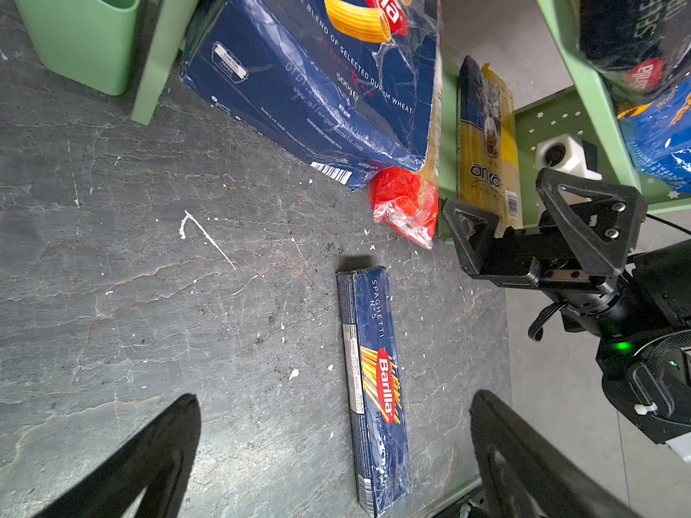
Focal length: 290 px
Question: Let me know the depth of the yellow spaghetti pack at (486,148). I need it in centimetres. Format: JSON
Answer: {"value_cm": 37.0}

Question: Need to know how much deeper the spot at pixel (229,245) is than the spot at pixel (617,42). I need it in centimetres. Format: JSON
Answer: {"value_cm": 15.0}

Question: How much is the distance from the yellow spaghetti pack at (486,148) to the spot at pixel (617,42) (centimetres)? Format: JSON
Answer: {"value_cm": 23.7}

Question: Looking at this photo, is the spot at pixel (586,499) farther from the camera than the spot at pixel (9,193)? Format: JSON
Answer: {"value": false}

